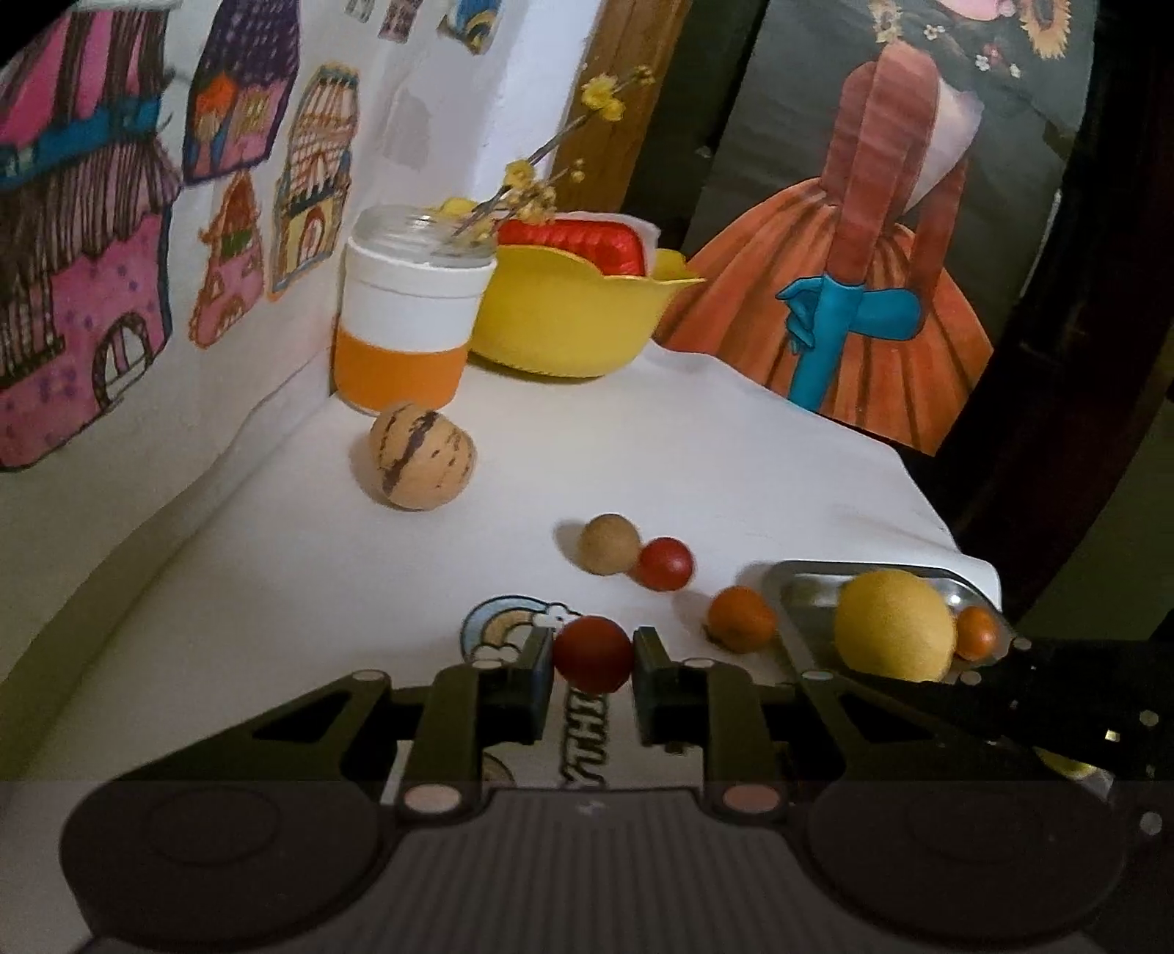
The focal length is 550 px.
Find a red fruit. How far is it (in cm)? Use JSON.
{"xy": [593, 650], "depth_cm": 14.5}
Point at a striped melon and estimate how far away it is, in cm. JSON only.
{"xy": [425, 459], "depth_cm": 21.1}
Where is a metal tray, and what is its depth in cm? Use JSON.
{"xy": [800, 591], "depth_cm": 26.1}
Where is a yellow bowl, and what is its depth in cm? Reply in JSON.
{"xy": [552, 316], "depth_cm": 32.9}
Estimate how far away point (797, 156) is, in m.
0.60
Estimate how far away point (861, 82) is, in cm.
51.6
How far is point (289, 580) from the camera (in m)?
0.18
